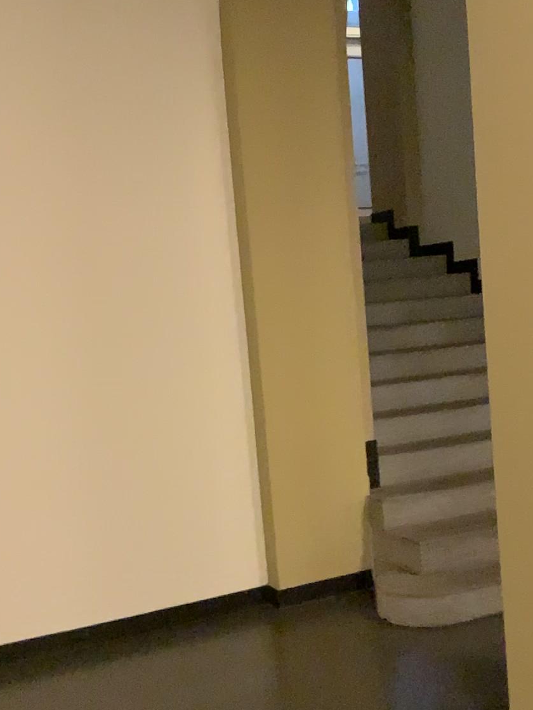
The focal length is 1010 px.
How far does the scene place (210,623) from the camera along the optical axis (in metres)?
4.67

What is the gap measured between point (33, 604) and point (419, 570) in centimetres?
173

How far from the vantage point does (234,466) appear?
4.89 metres

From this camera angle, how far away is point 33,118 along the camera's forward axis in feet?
14.6

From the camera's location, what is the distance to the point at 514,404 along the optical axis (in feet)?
9.50

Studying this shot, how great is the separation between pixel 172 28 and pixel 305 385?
5.80 ft

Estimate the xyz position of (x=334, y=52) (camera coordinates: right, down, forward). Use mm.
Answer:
(325, -1448, 4909)

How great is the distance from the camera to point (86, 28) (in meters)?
4.56

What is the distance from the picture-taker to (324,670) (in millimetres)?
3955

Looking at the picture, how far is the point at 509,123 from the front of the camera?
9.13 ft

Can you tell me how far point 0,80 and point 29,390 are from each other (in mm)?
1321

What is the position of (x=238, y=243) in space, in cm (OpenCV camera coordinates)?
(-13, -53, 484)

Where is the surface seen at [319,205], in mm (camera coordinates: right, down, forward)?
(259, -727, 4937)

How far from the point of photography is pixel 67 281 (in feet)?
14.9

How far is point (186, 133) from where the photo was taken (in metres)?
4.77
